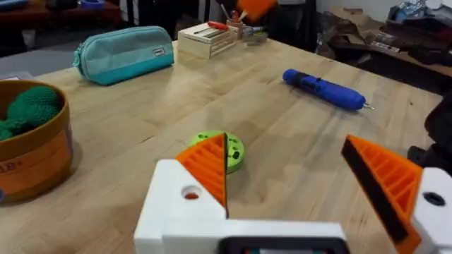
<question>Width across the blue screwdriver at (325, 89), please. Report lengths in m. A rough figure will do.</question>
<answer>0.05</answer>
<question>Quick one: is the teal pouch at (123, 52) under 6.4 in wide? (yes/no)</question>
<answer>Yes</answer>
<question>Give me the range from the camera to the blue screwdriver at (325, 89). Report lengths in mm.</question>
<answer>622</answer>
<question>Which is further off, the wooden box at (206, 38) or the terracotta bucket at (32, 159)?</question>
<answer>wooden box</answer>
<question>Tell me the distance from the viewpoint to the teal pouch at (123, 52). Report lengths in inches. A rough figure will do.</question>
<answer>22</answer>
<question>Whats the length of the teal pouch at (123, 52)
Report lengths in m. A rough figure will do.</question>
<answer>0.23</answer>
